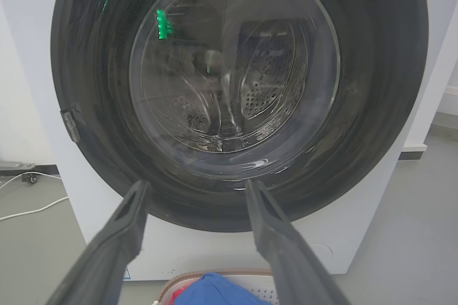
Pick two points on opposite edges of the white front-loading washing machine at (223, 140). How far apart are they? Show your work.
True span: about 59.9 cm
Edges: (49, 140), (404, 140)
Span in pixels = 404 - 49 = 355 px
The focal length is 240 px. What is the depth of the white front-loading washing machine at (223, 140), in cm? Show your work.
Depth = focal length * true span / span in pixels = 240 * 59.9 / 355 = 40.5 cm
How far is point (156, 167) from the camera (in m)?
0.41
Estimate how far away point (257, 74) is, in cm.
39.3
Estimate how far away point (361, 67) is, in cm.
31.9
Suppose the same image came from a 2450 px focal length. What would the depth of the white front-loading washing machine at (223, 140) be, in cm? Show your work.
Depth = focal length * true span / span in pixels = 2450 * 59.9 / 355 = 413.4 cm
